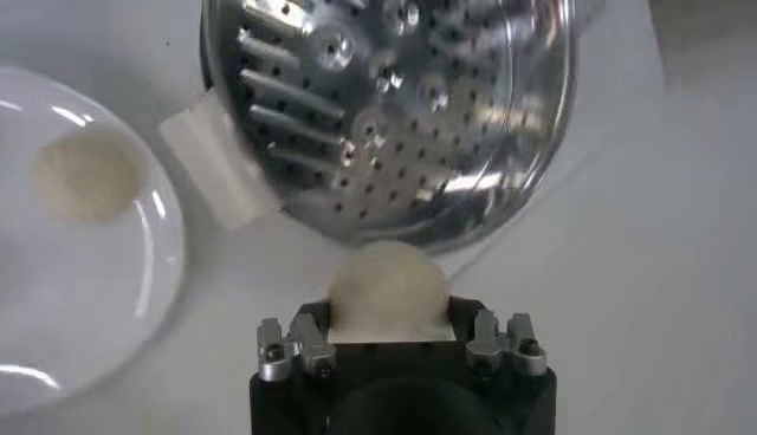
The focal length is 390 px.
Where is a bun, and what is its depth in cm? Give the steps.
Position in the image: (389, 290)
Edges: (387, 242), (387, 332)
Span in the image = 332 − 242 = 90 px
Real span ≈ 5.4 cm
Depth = focal length × real span ÷ span in the image = 390 × 5.4 ÷ 90 = 23.4 cm
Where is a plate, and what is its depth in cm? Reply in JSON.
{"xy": [154, 255], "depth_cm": 41.1}
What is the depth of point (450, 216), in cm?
35.9
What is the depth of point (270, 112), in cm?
30.9
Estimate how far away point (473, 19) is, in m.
0.37
